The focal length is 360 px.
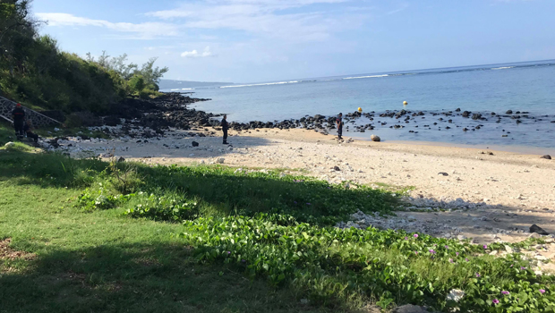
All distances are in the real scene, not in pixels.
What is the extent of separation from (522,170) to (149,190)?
1600 centimetres

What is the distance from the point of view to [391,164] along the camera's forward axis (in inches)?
681

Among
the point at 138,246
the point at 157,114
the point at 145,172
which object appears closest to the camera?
the point at 138,246

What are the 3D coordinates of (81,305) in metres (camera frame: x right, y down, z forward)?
(-2.03, 1.54, 3.76)

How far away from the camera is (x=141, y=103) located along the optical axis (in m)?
54.7

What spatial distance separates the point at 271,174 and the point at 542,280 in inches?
329

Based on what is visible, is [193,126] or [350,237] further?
[193,126]

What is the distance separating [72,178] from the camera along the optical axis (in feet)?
29.7

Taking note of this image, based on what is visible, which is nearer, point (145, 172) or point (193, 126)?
point (145, 172)

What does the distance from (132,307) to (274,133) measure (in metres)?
30.4

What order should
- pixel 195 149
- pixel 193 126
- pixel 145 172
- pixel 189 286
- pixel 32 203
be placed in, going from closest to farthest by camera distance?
1. pixel 189 286
2. pixel 32 203
3. pixel 145 172
4. pixel 195 149
5. pixel 193 126

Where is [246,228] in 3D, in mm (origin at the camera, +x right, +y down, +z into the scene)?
(-510, 1189, 5988)

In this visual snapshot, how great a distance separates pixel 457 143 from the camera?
86.5 ft

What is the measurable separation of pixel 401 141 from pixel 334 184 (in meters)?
18.7

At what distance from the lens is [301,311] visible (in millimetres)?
3949

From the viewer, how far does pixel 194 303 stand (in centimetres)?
398

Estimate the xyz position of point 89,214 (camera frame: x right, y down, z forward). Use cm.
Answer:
(-363, 112, 702)

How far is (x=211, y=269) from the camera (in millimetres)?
4797

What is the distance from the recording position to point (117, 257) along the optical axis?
491 cm

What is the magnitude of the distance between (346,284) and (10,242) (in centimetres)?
473

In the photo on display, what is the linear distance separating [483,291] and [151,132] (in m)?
26.5

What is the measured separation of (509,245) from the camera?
6770mm

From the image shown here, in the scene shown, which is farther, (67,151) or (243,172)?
(67,151)
